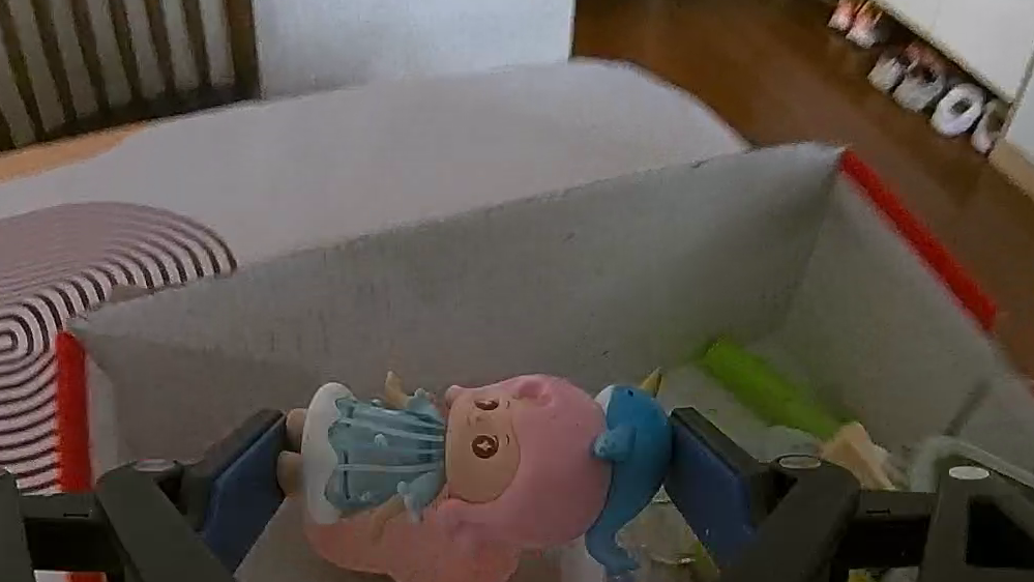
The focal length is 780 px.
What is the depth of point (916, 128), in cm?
182.2
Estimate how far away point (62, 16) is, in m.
0.939
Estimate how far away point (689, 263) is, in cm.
28.1
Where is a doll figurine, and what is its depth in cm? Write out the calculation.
Position in the image: (413, 489)
Edges: (284, 488), (655, 491)
Size in the image = √((655 − 284)² + (491 − 488)²) = 371 px
Actual size ≈ 6.6 cm
Distance = focal length × actual size ÷ size in the image = 780 × 6.6 ÷ 371 = 13.9 cm
